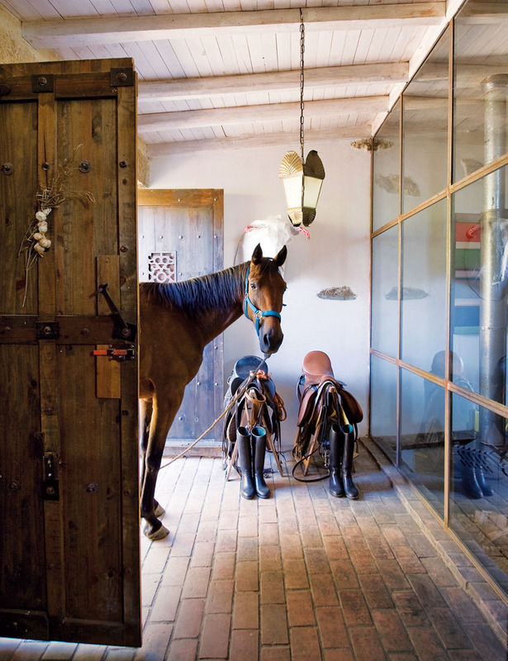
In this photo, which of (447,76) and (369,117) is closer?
(447,76)

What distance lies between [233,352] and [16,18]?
121 inches

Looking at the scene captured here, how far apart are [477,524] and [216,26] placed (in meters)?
3.30

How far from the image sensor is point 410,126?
3.22m

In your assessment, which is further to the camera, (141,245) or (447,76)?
(141,245)

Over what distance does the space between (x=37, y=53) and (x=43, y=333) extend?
80.1 inches

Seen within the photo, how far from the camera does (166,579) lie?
6.97 feet

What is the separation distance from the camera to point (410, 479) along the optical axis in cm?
316

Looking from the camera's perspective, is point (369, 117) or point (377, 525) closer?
point (377, 525)

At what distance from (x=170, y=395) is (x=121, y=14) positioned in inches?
90.4

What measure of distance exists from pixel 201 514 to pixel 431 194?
2.83 m

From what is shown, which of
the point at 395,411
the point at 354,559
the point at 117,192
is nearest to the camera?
the point at 117,192

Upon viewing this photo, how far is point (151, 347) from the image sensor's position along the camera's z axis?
8.04 feet

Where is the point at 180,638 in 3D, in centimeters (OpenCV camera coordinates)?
(-32, 135, 172)

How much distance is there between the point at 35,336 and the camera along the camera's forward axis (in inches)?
62.1

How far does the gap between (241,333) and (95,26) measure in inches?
109

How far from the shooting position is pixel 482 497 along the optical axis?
2277 mm

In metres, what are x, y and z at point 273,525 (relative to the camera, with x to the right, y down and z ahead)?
(0.13, 1.32, 2.67)

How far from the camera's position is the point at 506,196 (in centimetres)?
194

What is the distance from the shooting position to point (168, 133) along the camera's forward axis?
12.8 feet

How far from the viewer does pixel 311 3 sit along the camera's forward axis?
2.37 metres

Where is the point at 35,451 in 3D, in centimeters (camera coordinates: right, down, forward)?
(-88, 49, 159)

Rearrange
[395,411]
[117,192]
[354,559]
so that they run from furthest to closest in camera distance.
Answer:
1. [395,411]
2. [354,559]
3. [117,192]
